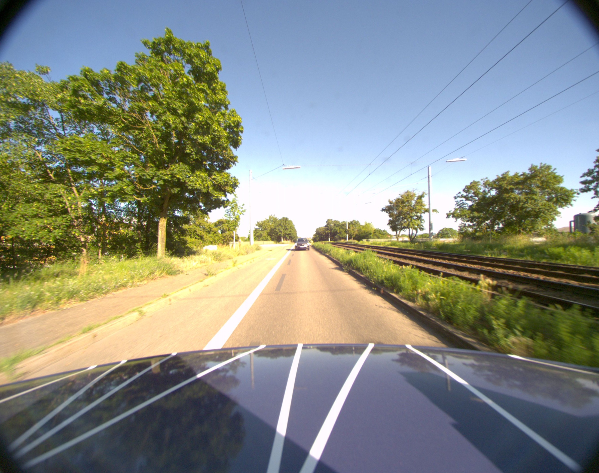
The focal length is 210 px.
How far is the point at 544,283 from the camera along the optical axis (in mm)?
5811

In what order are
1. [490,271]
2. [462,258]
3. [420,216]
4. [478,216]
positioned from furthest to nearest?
[420,216] → [478,216] → [462,258] → [490,271]

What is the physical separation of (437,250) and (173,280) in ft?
57.1

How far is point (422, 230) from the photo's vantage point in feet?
111

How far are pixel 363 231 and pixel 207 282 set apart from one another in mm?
76700

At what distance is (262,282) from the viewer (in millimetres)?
8132

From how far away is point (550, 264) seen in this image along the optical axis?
8.51 metres

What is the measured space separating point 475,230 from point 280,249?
1108 inches

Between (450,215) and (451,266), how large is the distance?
27.6m

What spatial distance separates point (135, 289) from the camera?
679 cm

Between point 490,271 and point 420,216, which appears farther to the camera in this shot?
point 420,216

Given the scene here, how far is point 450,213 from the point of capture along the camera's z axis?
31720mm

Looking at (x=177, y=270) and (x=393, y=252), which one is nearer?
(x=177, y=270)

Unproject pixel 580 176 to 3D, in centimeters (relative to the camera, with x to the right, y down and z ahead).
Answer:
(4158, -931, 3121)

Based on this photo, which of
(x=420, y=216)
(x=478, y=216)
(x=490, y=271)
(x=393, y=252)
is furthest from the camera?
(x=420, y=216)

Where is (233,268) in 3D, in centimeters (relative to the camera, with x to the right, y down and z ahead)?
(-361, 158, 1130)

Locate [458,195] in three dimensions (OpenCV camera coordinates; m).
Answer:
(25.02, -6.78, 33.35)

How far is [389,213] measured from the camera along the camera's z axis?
3881 centimetres

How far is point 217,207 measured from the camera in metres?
10.9

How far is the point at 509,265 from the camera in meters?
9.09

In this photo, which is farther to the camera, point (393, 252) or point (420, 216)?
point (420, 216)

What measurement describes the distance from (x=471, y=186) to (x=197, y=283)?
126 feet

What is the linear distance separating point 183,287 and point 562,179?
3661 centimetres
